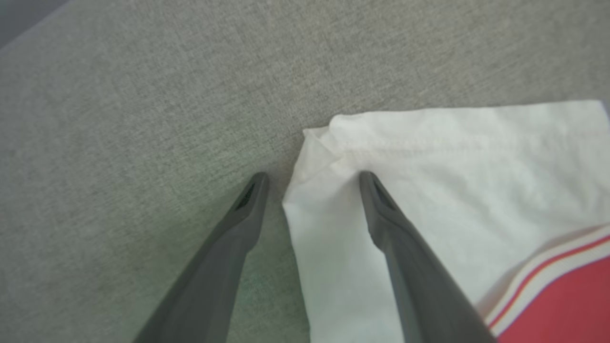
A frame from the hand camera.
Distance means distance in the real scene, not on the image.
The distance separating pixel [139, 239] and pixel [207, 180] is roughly 0.04 meters.
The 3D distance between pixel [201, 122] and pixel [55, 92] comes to 0.06 meters.
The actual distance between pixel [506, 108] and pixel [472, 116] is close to 0.02 meters.
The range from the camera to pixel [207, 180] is 0.10 meters.
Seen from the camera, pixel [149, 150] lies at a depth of 0.10 meters.
